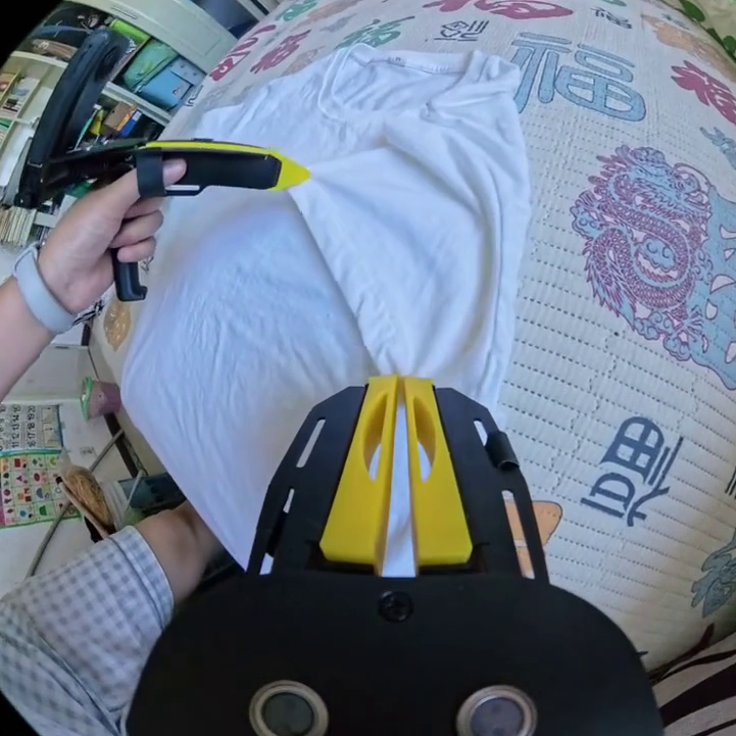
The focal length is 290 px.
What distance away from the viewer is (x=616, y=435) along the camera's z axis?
13.2 centimetres

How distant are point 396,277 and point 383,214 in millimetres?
55

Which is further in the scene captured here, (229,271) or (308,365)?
(229,271)

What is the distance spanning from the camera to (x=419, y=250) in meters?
0.194

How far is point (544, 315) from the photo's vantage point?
0.156 m

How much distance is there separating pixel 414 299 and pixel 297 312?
10.3 cm

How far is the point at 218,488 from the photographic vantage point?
0.948 feet

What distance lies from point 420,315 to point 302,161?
21.1cm

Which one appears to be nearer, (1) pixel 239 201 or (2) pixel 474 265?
(2) pixel 474 265

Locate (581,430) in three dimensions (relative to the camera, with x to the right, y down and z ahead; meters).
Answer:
(0.131, 0.037, 0.143)

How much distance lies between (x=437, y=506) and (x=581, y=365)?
14.4 centimetres

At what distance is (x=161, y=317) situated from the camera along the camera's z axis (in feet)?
1.194

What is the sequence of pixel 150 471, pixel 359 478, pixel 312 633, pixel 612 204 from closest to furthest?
pixel 312 633 < pixel 359 478 < pixel 612 204 < pixel 150 471

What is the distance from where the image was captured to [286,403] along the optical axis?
242 millimetres

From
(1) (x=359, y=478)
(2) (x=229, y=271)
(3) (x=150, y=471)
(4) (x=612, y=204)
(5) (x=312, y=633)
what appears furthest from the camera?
(3) (x=150, y=471)

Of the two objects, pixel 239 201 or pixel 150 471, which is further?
pixel 150 471

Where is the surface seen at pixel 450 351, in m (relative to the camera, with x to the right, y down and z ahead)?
(0.054, -0.011, 0.182)

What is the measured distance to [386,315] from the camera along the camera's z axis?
203mm

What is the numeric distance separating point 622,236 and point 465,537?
8.17 inches

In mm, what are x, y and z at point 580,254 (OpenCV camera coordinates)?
(134, -76, 145)

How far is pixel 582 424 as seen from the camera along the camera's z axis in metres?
0.143

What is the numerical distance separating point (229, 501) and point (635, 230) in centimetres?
44.1

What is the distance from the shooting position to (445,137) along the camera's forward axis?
0.593 ft
